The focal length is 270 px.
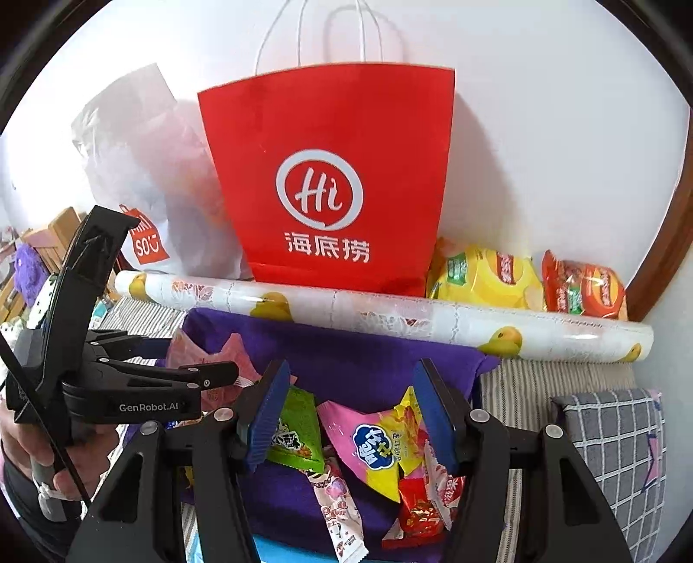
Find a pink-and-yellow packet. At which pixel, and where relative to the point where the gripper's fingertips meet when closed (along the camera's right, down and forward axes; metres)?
(377, 442), offset (0.016, 0.069, 0.040)

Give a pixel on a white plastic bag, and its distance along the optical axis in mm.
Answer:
[143,173], 201 mm

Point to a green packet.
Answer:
(299,433)

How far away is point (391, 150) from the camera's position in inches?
7.35

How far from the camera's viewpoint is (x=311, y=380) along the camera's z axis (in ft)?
0.862

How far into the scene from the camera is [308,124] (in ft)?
0.590

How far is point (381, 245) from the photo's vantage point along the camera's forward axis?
25.7 centimetres

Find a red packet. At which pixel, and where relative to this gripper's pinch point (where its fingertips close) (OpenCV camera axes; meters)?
(420, 516), offset (0.049, 0.127, 0.012)

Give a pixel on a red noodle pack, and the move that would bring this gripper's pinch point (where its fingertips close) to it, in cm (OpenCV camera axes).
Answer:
(581,290), offset (32.8, -4.2, 15.2)

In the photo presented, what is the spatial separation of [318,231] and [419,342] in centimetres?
14.8

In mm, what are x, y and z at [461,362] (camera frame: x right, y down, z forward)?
(105, 66, 238)

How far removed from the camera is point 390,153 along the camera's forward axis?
0.189m

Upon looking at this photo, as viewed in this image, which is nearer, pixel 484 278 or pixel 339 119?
pixel 339 119

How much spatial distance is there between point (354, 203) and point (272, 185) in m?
0.081

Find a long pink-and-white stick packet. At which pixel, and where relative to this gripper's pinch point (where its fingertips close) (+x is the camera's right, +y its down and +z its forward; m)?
(338,511), offset (-0.011, 0.113, 0.010)

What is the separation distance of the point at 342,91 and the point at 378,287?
205 millimetres

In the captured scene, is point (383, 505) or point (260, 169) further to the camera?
point (260, 169)

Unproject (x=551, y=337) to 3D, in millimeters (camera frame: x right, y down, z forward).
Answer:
(216, 47, 229)

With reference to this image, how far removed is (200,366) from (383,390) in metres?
0.170

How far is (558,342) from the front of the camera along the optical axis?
0.229 meters

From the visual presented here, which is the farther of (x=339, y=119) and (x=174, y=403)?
(x=339, y=119)

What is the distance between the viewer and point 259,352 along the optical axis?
0.916ft

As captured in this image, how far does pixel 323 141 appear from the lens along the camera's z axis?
19.0 centimetres
